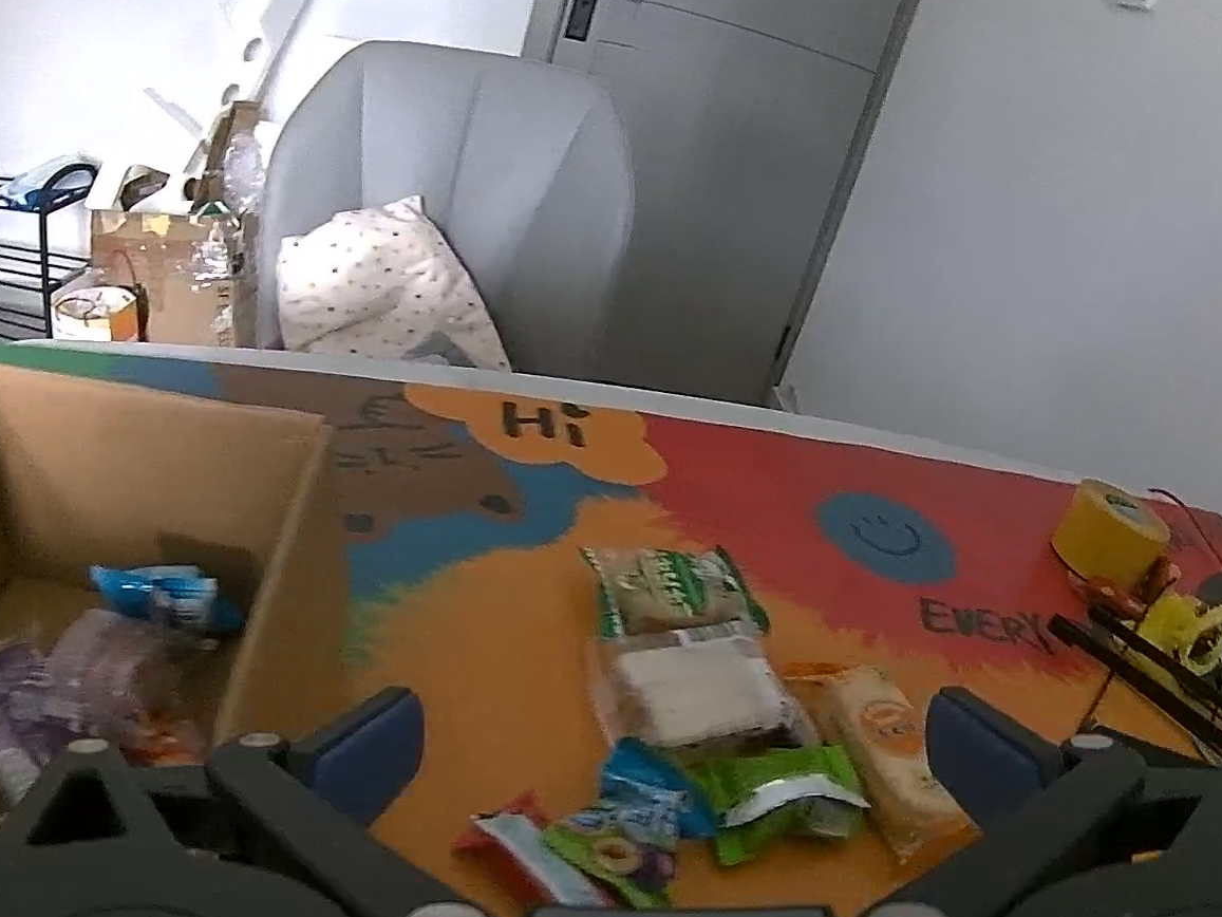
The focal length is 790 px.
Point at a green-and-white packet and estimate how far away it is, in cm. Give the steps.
Position in the image: (676, 586)
Opposite edges: (601, 594), (747, 587)
Apparent size = √((747 - 601)² + (594 - 587)²) = 146 px
Real size ≈ 6.8 cm
Depth = focal length · real size / apparent size = 790 · 6.8 / 146 = 36.8 cm
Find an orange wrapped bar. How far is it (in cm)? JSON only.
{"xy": [887, 752], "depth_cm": 30.0}
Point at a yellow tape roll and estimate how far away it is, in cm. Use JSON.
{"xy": [1109, 528], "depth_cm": 49.0}
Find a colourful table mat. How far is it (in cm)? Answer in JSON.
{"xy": [475, 636], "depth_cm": 32.6}
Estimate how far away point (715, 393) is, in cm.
222.1
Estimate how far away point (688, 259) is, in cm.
197.8
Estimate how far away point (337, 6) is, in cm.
142.1
